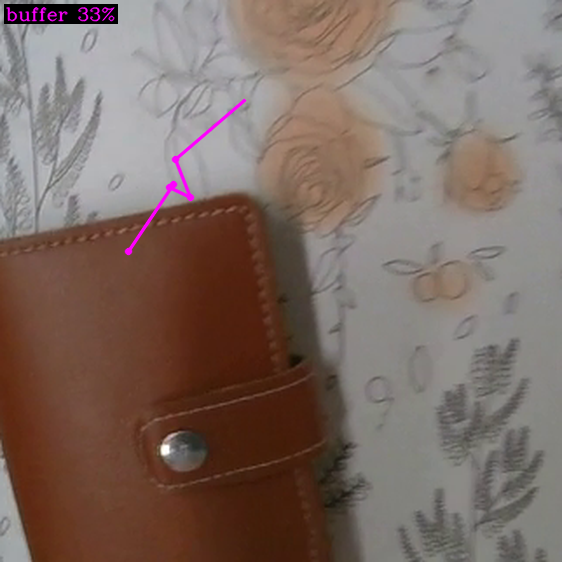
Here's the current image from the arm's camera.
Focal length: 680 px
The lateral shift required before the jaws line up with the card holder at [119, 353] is 37 mm to the left.
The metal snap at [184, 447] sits 61 mm from the gripper's fingertips.
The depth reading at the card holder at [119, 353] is 152 mm.
